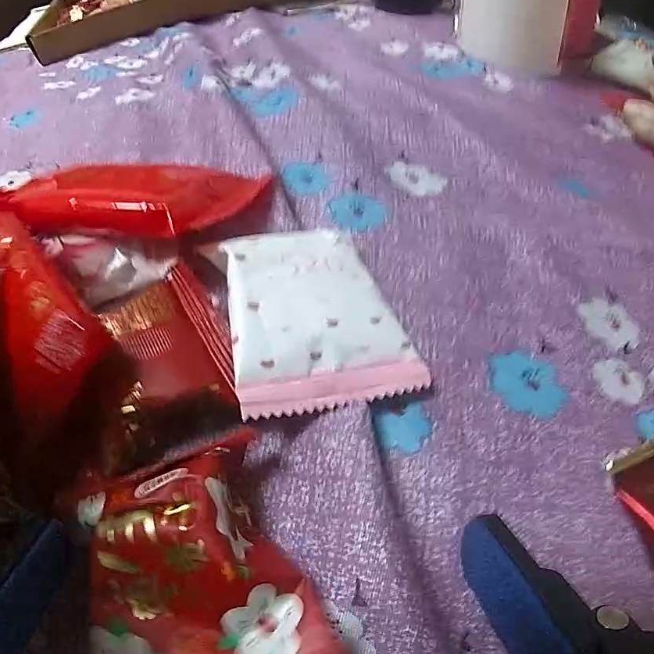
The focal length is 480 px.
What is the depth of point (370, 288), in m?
0.137
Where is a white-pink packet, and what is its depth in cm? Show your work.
Pixel: (307, 318)
Edge pixels: (230, 334), (386, 303)
Apparent size = √((386 - 230)² + (334 - 303)²) = 159 px
True size ≈ 4.6 cm
Distance = focal length × true size / apparent size = 480 × 4.6 / 159 = 13.9 cm
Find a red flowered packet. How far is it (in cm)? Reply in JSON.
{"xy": [205, 591], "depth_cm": 9.9}
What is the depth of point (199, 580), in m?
0.099
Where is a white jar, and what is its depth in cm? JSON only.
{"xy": [512, 9], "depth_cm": 21.8}
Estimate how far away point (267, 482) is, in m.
0.125
